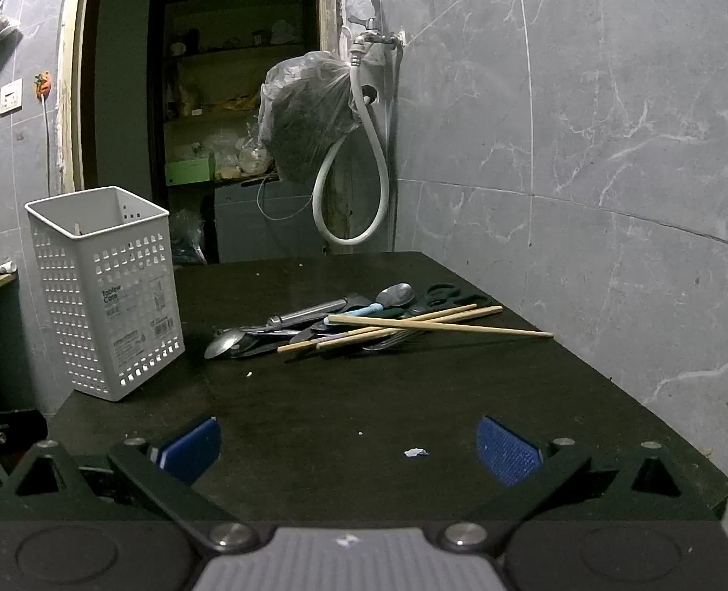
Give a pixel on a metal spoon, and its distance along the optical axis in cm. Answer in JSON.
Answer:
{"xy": [228, 345], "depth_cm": 36.6}

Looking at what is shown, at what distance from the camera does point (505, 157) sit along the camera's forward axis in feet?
1.50

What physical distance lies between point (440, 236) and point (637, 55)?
499 mm

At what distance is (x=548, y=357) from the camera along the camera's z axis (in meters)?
0.35

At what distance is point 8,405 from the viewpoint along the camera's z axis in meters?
0.90

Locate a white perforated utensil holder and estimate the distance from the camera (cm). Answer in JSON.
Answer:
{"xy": [109, 291], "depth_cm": 27.1}

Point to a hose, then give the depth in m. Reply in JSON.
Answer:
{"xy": [382, 172], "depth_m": 0.885}

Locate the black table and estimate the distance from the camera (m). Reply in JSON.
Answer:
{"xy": [344, 400], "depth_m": 0.297}

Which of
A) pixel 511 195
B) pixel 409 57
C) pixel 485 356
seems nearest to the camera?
pixel 485 356

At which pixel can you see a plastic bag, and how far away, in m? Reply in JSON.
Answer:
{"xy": [309, 118], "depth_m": 0.770}

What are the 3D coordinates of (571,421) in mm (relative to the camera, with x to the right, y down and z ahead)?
(153, 90, 257)

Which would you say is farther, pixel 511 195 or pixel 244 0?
pixel 244 0

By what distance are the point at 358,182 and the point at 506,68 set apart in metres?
0.57

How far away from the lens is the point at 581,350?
0.35m

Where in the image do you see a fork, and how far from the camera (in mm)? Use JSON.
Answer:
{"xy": [393, 340], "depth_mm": 381}

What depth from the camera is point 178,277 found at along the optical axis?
655 millimetres

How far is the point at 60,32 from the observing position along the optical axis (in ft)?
2.23

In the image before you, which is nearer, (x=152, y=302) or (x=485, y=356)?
(x=152, y=302)

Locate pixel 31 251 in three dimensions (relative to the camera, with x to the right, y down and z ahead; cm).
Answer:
(-91.5, -13.7, 82.6)

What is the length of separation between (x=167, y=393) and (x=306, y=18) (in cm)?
222.2

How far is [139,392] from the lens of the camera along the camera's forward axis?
30.2 cm

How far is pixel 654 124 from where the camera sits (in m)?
0.23

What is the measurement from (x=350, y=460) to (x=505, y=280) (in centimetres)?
34.5
